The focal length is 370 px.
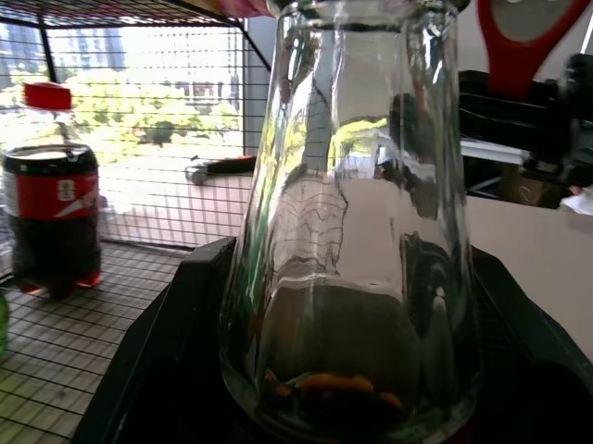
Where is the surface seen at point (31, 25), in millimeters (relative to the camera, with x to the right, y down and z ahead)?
(-228, -171, 309)

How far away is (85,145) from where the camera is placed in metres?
0.269

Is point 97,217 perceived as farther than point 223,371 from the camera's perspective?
Yes

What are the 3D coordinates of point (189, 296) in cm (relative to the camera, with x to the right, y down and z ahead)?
(-1.9, 1.3, 6.5)

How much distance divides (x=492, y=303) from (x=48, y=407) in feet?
0.737

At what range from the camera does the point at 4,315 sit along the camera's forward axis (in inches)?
8.36

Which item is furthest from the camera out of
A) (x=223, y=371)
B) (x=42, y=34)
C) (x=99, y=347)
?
(x=42, y=34)

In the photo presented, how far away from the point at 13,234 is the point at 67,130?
0.276 feet

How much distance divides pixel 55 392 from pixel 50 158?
0.148 metres

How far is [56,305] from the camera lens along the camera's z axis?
27.2 centimetres

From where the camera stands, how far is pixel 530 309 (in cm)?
6.3

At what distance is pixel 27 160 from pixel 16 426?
0.161m

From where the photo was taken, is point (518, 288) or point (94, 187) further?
point (94, 187)

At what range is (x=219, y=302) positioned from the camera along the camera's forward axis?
68 mm

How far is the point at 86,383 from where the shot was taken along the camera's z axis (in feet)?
0.675

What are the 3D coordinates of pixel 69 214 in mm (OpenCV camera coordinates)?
(-162, -7, 257)

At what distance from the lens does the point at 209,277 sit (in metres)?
0.069

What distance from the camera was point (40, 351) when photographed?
0.227m

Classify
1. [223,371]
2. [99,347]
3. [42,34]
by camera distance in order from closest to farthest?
[223,371] → [99,347] → [42,34]

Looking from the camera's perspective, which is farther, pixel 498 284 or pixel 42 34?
pixel 42 34

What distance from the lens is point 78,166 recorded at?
255 millimetres

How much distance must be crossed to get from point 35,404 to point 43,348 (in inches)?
1.86

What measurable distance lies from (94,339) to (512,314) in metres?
0.254
